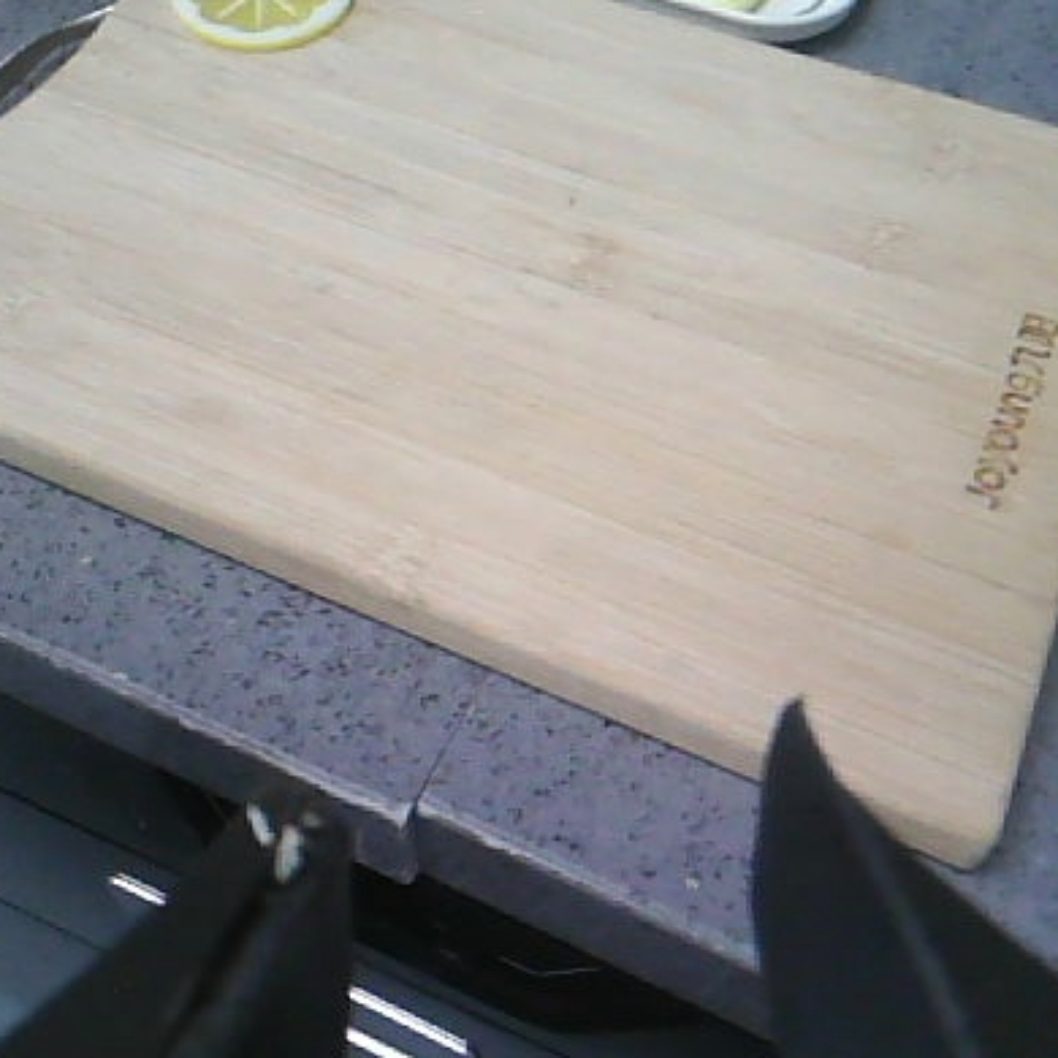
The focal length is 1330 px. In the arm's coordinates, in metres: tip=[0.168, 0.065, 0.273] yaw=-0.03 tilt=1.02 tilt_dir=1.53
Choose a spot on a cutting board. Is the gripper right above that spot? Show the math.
Cutting board: pixel (655, 359)
Spot straight below the gripper: below the picture
Error right in the picture ≈ 0.033 m
Error up in the picture ≈ 0.198 m
Picture right, in the arm's axes = (cos(yaw), sin(yaw)) = (cos(-0.03), sin(-0.03)) = (1.000, -0.030)
Picture up, in the arm's axes = (-sin(yaw), cos(yaw)) = (0.030, 1.000)
Move = error right · picture right + error up · picture up = 0.033 · (1.000, -0.030) + 0.198 · (0.030, 1.000) = (0.039, 0.197) m
Target = tip + move = (0.168, 0.065) + (0.039, 0.197) = (0.207, 0.262) m
Distance to move = √(0.039² + 0.197²) = 0.201 m
Lined up (within 0.02 m)? 0.201 ≥ 0.02, so no
